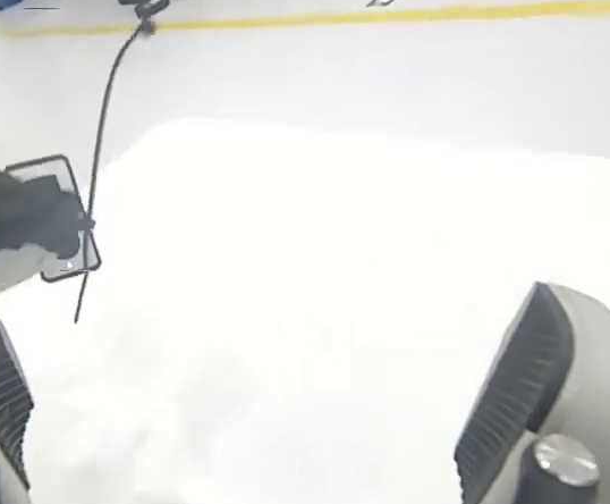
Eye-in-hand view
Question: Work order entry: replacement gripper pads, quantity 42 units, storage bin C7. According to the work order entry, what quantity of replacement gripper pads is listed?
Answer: 42 units

Question: In the actual world, the table at (388, 234) is how far from point (299, 82)? Answer in m. Tell me briefly.
Answer: Estimated: 1.91 m.

Question: How far are point (218, 235) and point (138, 91) from each other? Answer in m. Tell me briefly.
Answer: Estimated: 2.40 m.

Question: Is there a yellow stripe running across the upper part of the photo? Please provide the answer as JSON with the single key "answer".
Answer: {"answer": "yes"}

Question: Please compute the straight-line distance between point (254, 106) and point (538, 65). Answer in m. Tell me briefly.
Answer: Somewhere around 1.03 m.

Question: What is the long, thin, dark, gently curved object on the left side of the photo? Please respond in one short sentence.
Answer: It appears to be a cable or cord.

Question: Compute the depth of the table at (388, 234) in camera coordinates. Answer in m. Tell me briefly.
Answer: Estimated at 0.39 m.

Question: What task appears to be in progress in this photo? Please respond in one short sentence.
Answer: A thin, clear panel with a dark border appears to be handled over a white surface.

